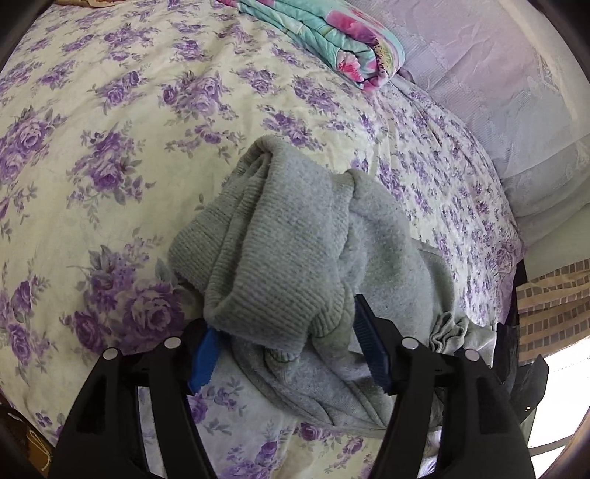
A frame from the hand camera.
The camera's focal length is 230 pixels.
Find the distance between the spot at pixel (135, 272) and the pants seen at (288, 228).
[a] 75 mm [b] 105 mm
[a]
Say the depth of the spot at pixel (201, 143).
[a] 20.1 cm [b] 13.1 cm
[b]
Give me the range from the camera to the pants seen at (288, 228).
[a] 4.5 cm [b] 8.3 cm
[b]
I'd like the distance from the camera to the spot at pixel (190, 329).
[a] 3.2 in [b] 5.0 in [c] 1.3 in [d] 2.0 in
[a]
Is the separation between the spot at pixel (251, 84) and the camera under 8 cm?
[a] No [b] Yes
[a]
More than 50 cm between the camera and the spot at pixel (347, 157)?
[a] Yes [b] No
[b]
